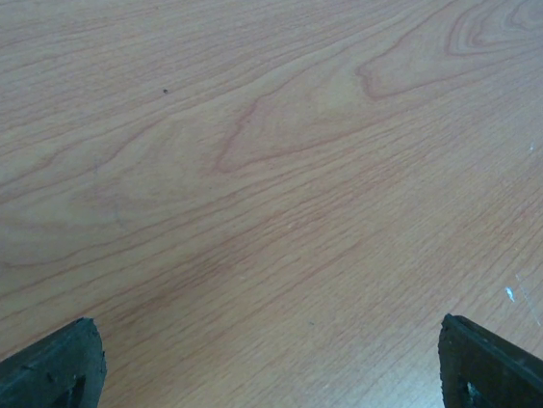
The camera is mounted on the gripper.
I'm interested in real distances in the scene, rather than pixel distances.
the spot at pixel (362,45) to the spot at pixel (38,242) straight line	20.5 centimeters
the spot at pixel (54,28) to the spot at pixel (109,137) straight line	5.7 centimeters
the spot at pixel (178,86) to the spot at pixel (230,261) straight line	8.5 centimeters
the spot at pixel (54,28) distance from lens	16.0 centimeters
